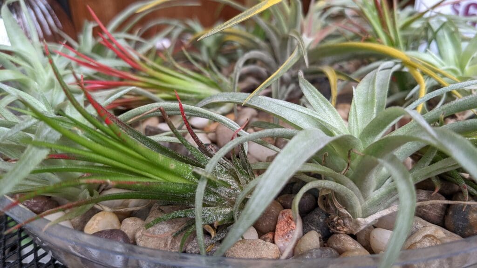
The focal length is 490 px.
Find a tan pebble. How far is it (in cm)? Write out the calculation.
Pixel: (102, 222)
Opposite edges: (84, 227), (118, 218)
Size in the image = √((118 − 84)² + (227 − 218)²) = 35 px
Real size ≈ 1.7 cm
Depth = focal length × real size / size in the image = 490 × 1.7 / 35 = 23.8 cm
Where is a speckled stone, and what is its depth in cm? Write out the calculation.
Pixel: (253, 250)
Opposite edges: (227, 250), (279, 250)
Size in the image = 279 − 227 = 52 px
Real size ≈ 2.3 cm
Depth = focal length × real size / size in the image = 490 × 2.3 / 52 = 21.7 cm
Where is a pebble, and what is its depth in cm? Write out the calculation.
Pixel: (162, 230)
Opposite edges: (139, 245), (186, 208)
Size in the image = √((186 − 139)² + (245 − 208)²) = 60 px
Real size ≈ 2.7 cm
Depth = focal length × real size / size in the image = 490 × 2.7 / 60 = 22.1 cm
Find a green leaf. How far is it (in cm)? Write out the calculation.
Pixel: (279, 180)
Opposite edges: (216, 251), (345, 136)
Size in the image = √((345 − 216)² + (251 − 136)²) = 173 px
Real size ≈ 6.2 cm
Depth = focal length × real size / size in the image = 490 × 6.2 / 173 = 17.6 cm
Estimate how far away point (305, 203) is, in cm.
24.0
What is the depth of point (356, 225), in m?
0.219
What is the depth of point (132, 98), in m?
0.311
